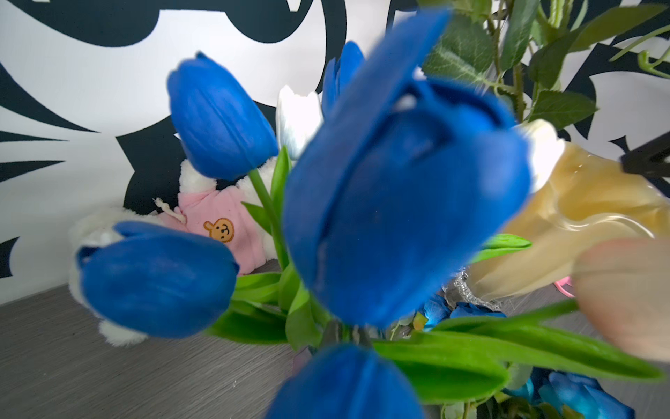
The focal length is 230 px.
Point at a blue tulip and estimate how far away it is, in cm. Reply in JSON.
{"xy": [229, 140], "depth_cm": 8.6}
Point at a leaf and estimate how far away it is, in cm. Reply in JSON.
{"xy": [564, 108], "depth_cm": 15.5}
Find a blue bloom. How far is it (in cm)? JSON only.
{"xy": [350, 384], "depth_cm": 5.2}
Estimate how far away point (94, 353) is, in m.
0.272
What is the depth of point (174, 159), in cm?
32.0
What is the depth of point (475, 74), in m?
0.145
